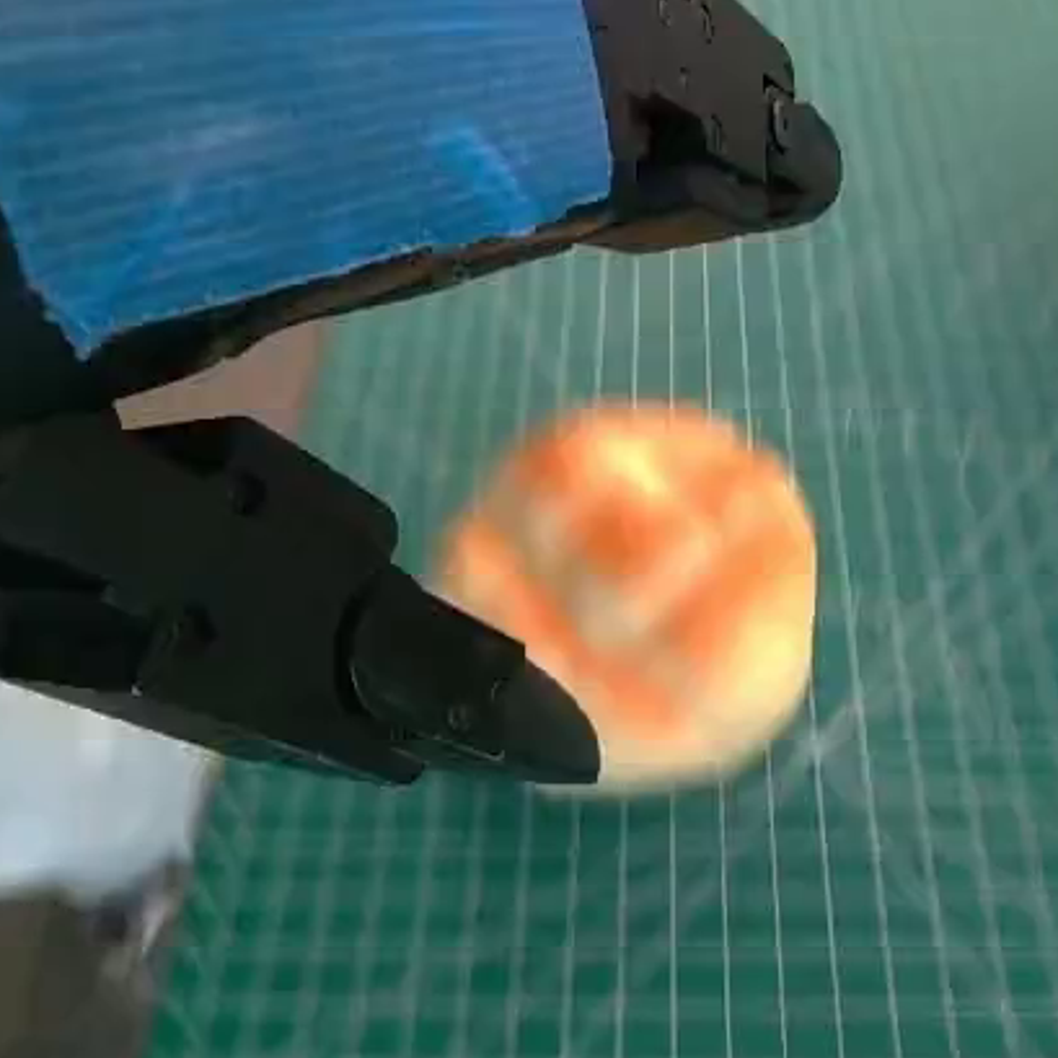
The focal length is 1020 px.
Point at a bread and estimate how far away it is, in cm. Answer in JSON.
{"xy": [635, 544], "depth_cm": 17.6}
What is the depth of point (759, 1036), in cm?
17.1
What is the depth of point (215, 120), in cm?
5.6
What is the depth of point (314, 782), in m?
0.201
